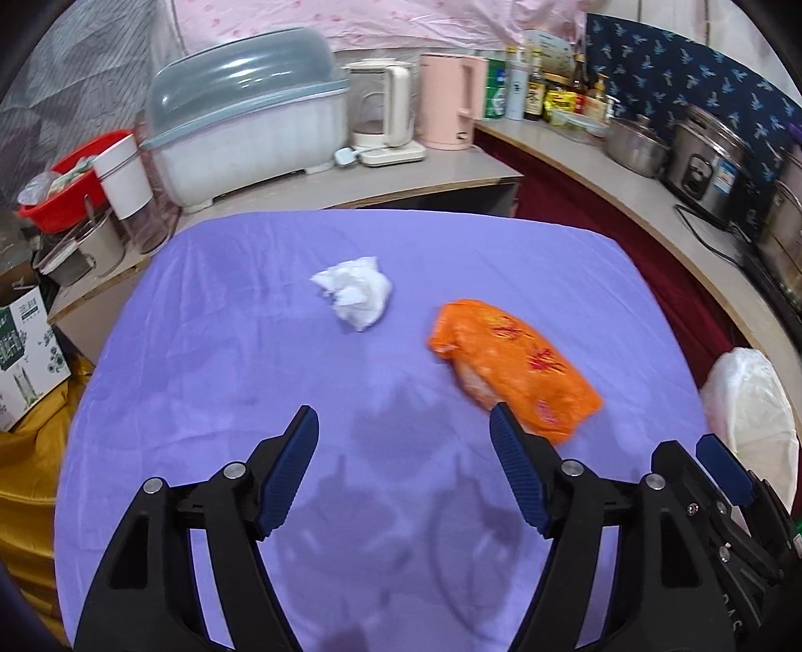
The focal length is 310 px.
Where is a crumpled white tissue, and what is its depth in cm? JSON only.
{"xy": [354, 292], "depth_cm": 22.8}
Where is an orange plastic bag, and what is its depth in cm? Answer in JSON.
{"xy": [512, 364], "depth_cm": 20.2}
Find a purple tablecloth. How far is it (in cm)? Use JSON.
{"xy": [226, 361], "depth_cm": 22.8}
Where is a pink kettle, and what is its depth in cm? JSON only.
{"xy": [449, 101], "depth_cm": 53.8}
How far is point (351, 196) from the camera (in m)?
0.469
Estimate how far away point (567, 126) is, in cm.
60.2
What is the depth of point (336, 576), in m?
0.137
